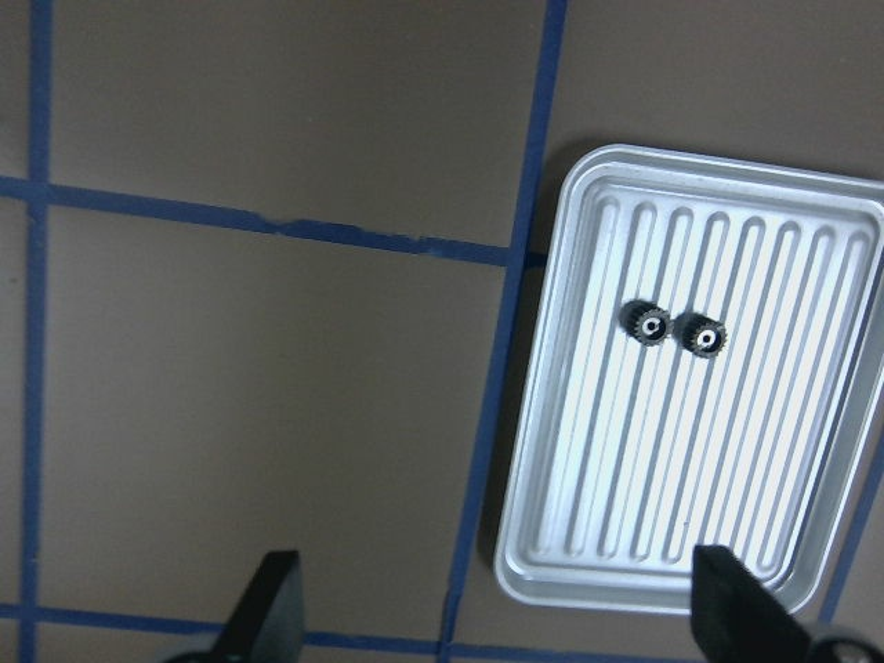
How wide does the hand have to open to take the small black bearing gear at (x=645, y=321)? Use cm. Tell me briefly. Best guess: 2.7 cm.
Estimate how far from the lens the ribbed metal tray is. Use cm. Answer in a sentence. Its depth is about 36.3 cm.
Please report the distance between the lens and the small black bearing gear at (x=645, y=321). Use cm. Answer in a sentence. I'd estimate 33.5 cm.
